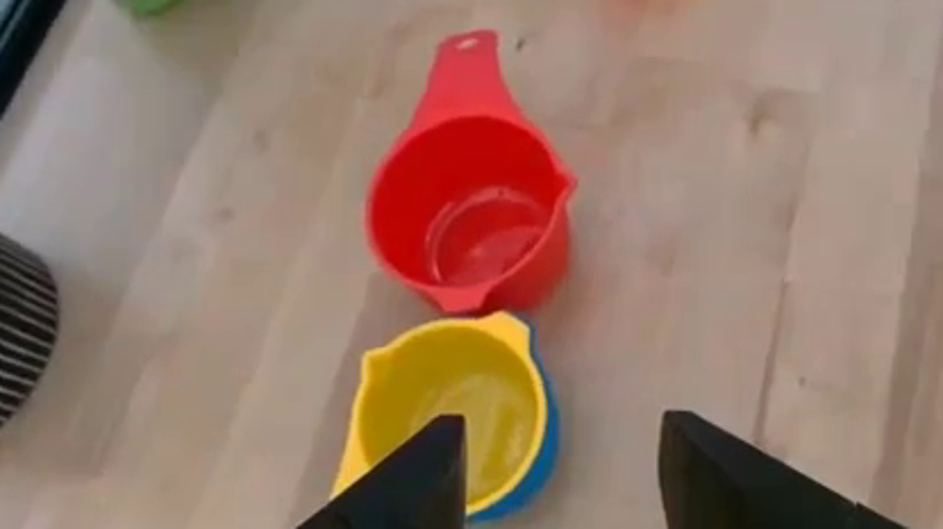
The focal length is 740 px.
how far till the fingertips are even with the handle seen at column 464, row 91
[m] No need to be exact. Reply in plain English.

To be level with the handle seen at column 464, row 91, the gripper must still advance 0.25 meters.

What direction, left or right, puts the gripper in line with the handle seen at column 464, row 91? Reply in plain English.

To grasp the handle seen at column 464, row 91, the jaws have to slide left.

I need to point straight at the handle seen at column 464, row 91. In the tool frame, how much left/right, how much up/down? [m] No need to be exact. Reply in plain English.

The sideways and vertical offset from the gripper's axis to the handle seen at column 464, row 91 is 0.03 meters to the left and 0.04 meters up.

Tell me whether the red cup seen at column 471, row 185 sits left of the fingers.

Yep

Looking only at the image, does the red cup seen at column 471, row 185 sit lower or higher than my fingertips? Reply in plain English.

The red cup seen at column 471, row 185 is higher in the image.

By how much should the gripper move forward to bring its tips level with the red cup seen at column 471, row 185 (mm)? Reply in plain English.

Projected onto the approach axis, the distance from the fingertips to the red cup seen at column 471, row 185 comes to 245 millimeters.

